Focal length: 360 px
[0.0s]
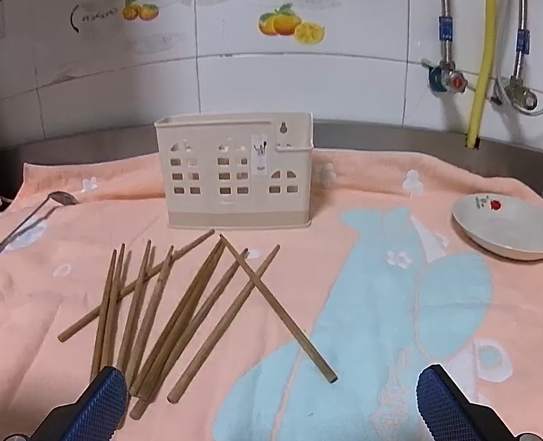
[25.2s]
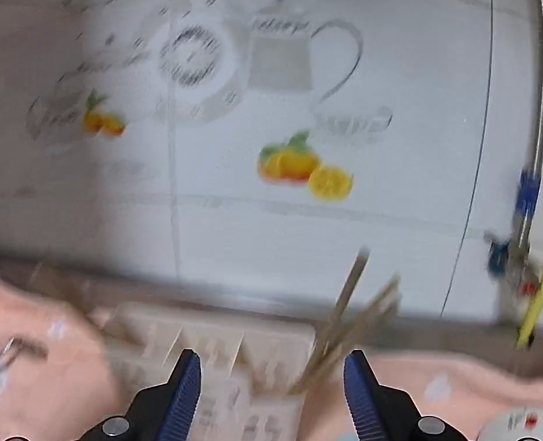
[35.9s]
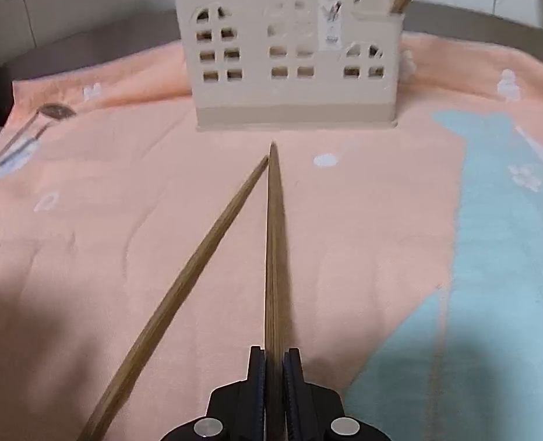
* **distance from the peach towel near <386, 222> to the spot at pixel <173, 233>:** 13.1 cm
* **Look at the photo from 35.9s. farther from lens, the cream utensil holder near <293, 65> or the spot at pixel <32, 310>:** the cream utensil holder near <293, 65>
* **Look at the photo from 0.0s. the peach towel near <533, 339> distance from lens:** 26.6 cm
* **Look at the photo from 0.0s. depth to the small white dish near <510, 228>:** 45.8 cm
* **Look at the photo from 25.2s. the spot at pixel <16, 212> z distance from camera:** 47.2 cm
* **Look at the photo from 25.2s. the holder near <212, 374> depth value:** 26.9 cm
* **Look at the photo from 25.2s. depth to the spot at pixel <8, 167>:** 44.6 cm
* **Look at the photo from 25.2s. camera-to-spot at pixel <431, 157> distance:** 33.8 cm
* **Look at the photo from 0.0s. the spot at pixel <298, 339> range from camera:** 28.8 cm
